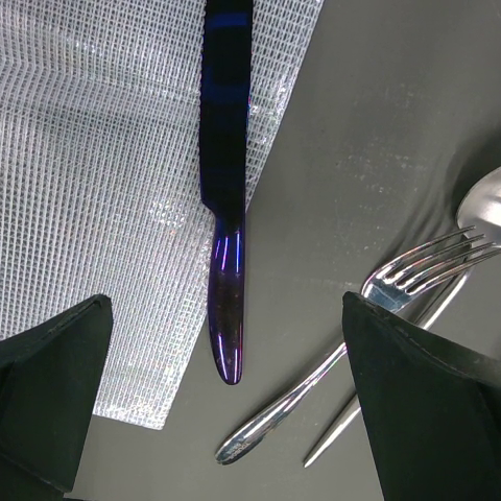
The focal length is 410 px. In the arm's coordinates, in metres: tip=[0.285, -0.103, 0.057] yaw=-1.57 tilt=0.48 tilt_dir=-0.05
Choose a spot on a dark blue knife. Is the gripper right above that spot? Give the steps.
Dark blue knife: pixel (228, 36)
Going straight down, the gripper lands at: (223, 260)
Gap right in the image ≈ 0.003 m
Gap up in the image ≈ 0.091 m
Image right, in the arm's axes = (cos(yaw), sin(yaw)) = (cos(-1.57), sin(-1.57)) = (0.001, -1.000)
Image up, in the arm's axes = (-sin(yaw), cos(yaw)) = (1.000, 0.001)
Move = gap right · image right + gap up · image up = 0.003 · (0.001, -1.000) + 0.091 · (1.000, 0.001) = (0.091, -0.003) m
New position = tip + move = (0.285, -0.103) + (0.091, -0.003) = (0.376, -0.106) m
Length of the move = √(0.091² + (-0.003)²) = 0.091 m
Lined up (within 0.02 m)? 0.091 ≥ 0.02, so no
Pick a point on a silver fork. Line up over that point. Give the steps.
Silver fork: pixel (418, 270)
Going straight down, the gripper lands at: (223, 260)
Gap right in the image ≈ 0.092 m
Gap up in the image ≈ -0.008 m
Image right, in the arm's axes = (cos(yaw), sin(yaw)) = (cos(-1.57), sin(-1.57)) = (0.001, -1.000)
Image up, in the arm's axes = (-sin(yaw), cos(yaw)) = (1.000, 0.001)
Move = gap right · image right + gap up · image up = 0.092 · (0.001, -1.000) + (-0.008) · (1.000, 0.001) = (-0.008, -0.092) m
New position = tip + move = (0.285, -0.103) + (-0.008, -0.092) = (0.277, -0.195) m
Length of the move = √((-0.008)² + (-0.092)²) = 0.092 m
Lined up already (within 0.02 m)? 0.092 ≥ 0.02, so no
